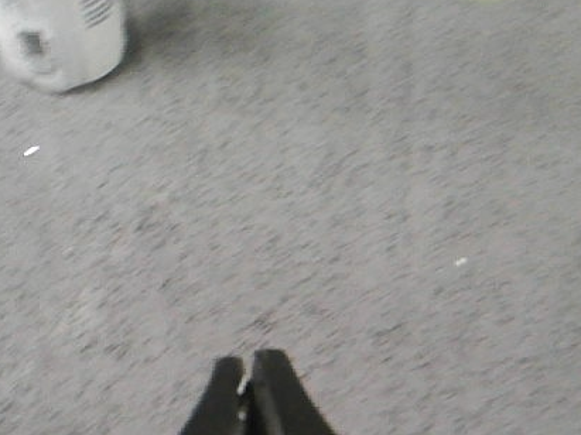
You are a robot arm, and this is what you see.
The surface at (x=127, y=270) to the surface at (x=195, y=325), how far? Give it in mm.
45 mm
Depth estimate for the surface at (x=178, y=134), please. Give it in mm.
376 mm
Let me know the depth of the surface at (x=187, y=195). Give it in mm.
344 mm
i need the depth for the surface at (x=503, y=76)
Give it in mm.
401 mm
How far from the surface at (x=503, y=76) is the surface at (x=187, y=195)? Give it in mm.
193 mm
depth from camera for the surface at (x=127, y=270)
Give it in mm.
312 mm
